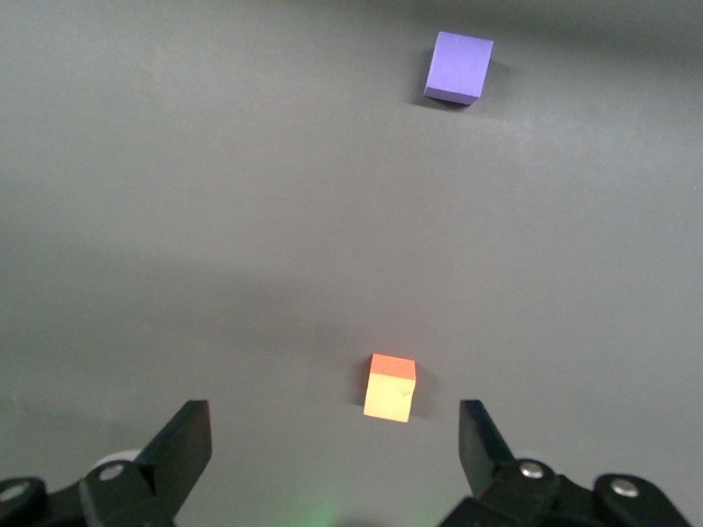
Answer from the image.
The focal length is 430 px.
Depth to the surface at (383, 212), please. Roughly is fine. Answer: 57 cm
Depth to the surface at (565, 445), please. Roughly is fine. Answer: 61 cm
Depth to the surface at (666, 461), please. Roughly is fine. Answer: 60 cm
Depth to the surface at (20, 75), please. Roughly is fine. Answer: 58 cm
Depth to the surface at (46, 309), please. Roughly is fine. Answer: 65 cm
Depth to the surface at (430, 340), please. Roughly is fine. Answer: 60 cm
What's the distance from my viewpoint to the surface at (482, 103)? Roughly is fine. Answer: 53 cm
